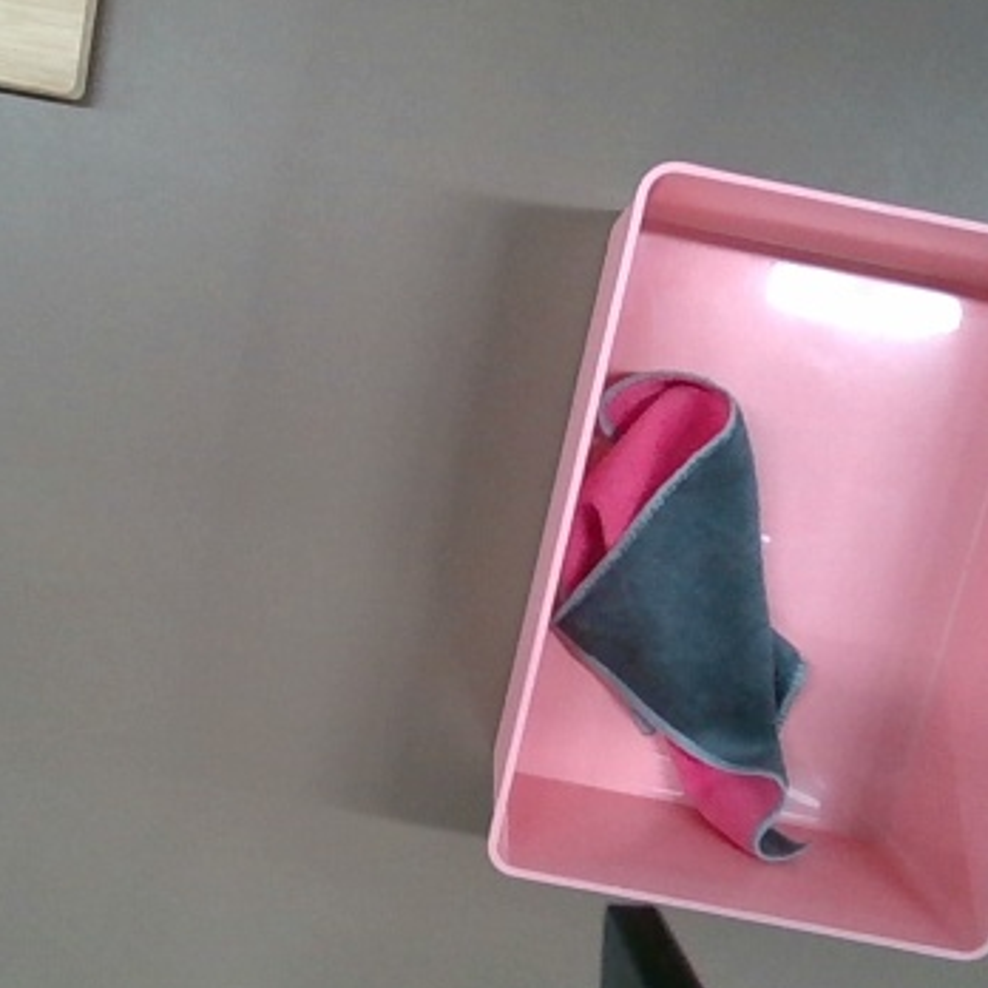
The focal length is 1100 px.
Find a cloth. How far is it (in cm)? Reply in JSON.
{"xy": [662, 597], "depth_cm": 55.5}
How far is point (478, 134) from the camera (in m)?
0.547
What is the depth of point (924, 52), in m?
0.532
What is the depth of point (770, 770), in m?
0.559
